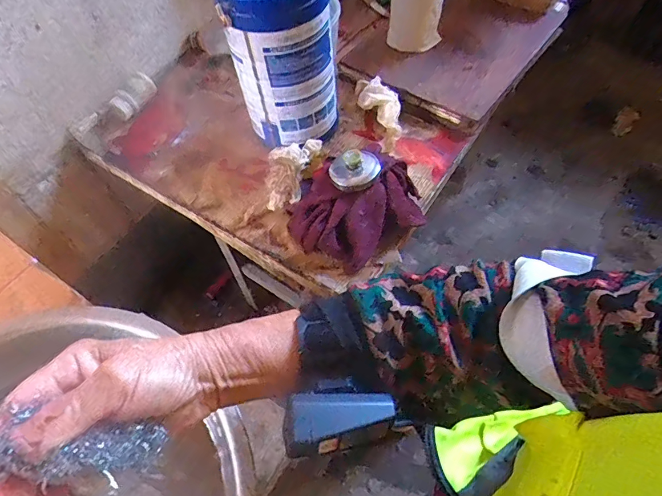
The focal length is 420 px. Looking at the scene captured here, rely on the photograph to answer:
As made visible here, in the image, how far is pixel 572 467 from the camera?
23.6 centimetres

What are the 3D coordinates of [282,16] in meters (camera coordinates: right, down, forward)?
(-0.051, -0.244, 0.444)

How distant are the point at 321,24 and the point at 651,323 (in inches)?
17.00

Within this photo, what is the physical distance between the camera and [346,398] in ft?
0.882

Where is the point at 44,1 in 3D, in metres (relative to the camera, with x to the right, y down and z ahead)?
(-0.369, -0.317, 0.544)

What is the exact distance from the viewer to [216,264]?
992 millimetres

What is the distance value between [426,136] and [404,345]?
420 mm

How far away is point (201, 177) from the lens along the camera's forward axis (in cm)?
59.6

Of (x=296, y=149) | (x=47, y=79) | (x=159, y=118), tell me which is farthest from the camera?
(x=159, y=118)

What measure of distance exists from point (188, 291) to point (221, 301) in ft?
0.266

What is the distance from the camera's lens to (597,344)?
225 millimetres

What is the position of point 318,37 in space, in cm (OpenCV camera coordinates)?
(-1.4, -24.6, 49.2)

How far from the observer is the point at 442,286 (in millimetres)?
287

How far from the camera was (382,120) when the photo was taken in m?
0.605

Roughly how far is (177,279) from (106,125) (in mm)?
436

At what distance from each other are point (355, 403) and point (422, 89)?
1.665ft

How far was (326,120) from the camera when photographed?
23.04 inches

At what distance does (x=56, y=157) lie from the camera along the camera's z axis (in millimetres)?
654

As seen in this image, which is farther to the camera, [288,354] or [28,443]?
[288,354]

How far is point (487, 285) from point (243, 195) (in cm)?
38.2

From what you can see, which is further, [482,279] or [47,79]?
[47,79]

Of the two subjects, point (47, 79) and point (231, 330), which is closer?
point (231, 330)

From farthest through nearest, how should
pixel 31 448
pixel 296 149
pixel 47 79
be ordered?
pixel 47 79 > pixel 296 149 > pixel 31 448
